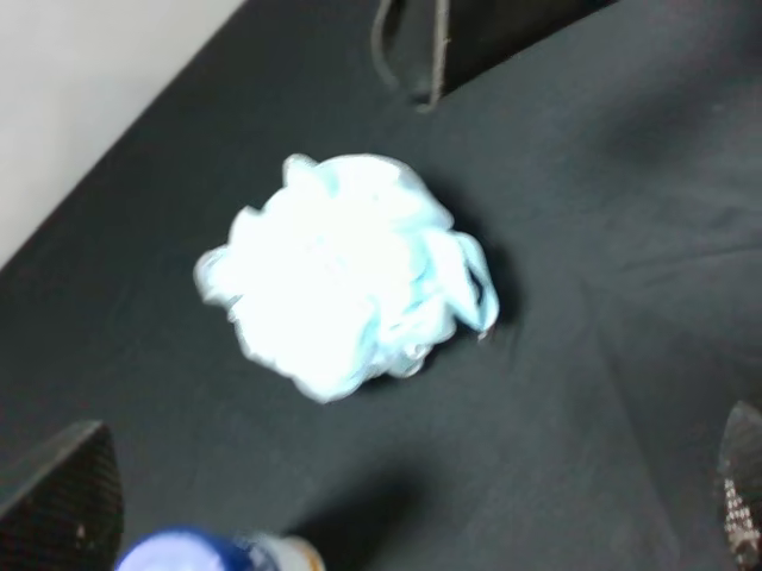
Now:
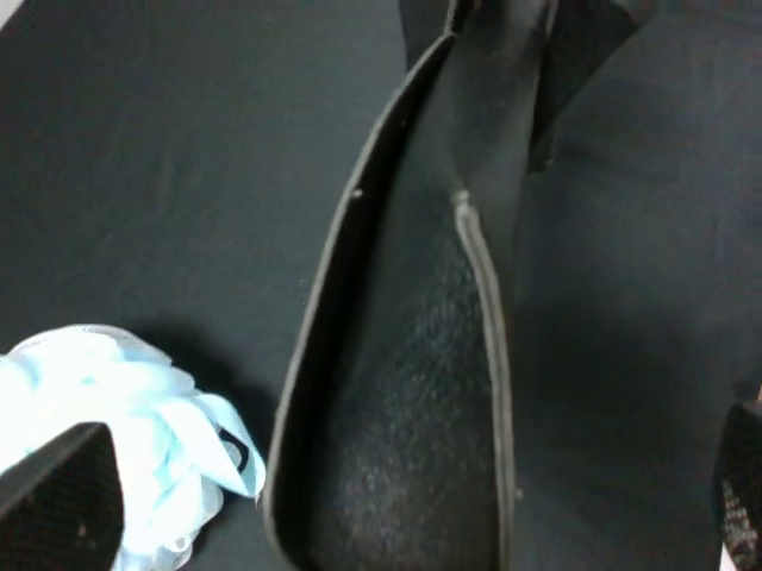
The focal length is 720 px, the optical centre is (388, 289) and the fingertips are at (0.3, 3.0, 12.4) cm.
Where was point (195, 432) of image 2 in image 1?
[448, 262]
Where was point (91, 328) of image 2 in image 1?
[380, 157]
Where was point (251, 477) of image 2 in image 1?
[484, 312]
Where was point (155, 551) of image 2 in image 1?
[396, 351]
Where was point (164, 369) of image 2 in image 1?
[432, 202]
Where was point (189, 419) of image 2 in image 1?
[445, 248]
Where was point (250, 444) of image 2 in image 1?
[488, 282]
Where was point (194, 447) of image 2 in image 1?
[444, 274]
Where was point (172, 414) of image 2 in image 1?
[431, 240]
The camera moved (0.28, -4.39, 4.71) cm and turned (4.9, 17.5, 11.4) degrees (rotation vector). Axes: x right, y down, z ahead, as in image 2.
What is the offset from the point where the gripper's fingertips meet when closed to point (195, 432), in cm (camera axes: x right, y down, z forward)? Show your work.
In image 1: (448, 262)
Lens distortion: small
With the camera's turn undone = (448, 262) rotated by (-4.9, -17.5, -11.4) degrees = (226, 335)
Shift in y = 335 − 432 = -97 px
Pixels from centre = 335 − 289 = 46 px
Depth = (focal length × move down − pixels from centre × move ahead) ÷ shift = (720 × (-4.39) − 46 × 4.71) ÷ (-97) = (-3160.8 − 216.66) ÷ (-97) = -3377.46 ÷ (-97) = 34.8 cm
Right of the camera ≈ -9.2 cm
Down from the camera ≈ 6.8 cm
Offset = (right, down, depth) − fingertips = (-9.2, 6.8, 34.8) − (0.3, 3.0, 12.4) = (-9.5, 3.8, 22.4) cm
Between the fingers? no
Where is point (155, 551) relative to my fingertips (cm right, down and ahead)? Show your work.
In image 1: (396, 351)
Lens distortion: small
With the camera's turn undone = (396, 351) rotated by (-4.9, -17.5, -11.4) degrees = (189, 437)
Shift in y = 437 − 551 = -114 px
Pixels from centre = 437 − 289 = 148 px
Depth = (focal length × move down − pixels from centre × move ahead) ÷ shift = (720 × (-4.39) − 148 × 4.71) ÷ (-114) = (-3160.8 − 697.08) ÷ (-114) = -3857.88 ÷ (-114) = 33.8 cm
Right of the camera ≈ -10.8 cm
Down from the camera ≈ 12.2 cm
Offset = (right, down, depth) − fingertips = (-10.8, 12.2, 33.8) − (0.3, 3.0, 12.4) = (-11.1, 9.2, 21.4) cm
Between the fingers? no
